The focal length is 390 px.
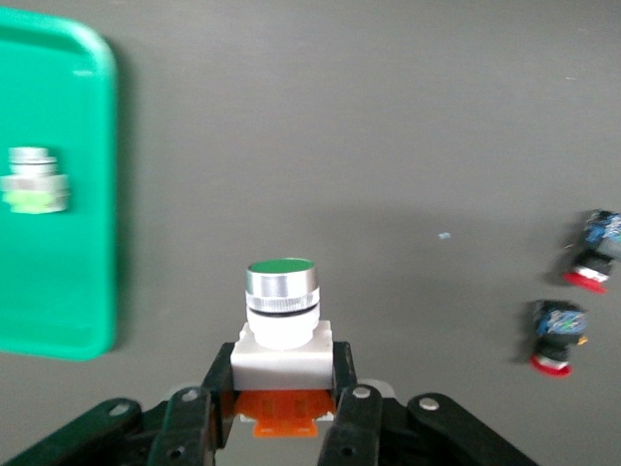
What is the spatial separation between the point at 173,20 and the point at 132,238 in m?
0.212

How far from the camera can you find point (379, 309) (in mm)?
416

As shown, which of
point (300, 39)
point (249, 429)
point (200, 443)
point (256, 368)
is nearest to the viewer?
point (200, 443)

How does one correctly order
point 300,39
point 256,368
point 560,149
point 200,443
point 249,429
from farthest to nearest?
point 249,429
point 560,149
point 300,39
point 256,368
point 200,443

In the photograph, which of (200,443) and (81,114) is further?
(81,114)

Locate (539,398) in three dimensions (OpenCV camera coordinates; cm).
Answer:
(26.8, 19.4, 44.7)

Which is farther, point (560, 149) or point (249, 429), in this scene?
point (249, 429)

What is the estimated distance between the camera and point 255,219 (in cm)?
39.0

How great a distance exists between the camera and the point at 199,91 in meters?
0.354

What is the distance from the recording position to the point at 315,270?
15.5 cm

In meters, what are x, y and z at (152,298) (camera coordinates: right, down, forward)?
(-0.172, 0.071, 0.417)

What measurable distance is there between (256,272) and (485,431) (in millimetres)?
92

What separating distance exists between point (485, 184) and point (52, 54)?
1.379 feet

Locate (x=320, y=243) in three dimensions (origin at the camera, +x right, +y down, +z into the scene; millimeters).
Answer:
(10, 11, 396)

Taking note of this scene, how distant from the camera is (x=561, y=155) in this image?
366 mm

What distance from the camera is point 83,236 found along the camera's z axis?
1.300 feet

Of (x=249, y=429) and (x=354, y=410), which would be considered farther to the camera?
(x=249, y=429)

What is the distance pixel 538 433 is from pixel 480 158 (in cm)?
34.6

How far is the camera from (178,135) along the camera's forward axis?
366 mm

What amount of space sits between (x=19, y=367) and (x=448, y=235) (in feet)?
1.662

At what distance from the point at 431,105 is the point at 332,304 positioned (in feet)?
0.728

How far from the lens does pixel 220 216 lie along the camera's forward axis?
389mm

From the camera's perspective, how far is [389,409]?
0.384 ft
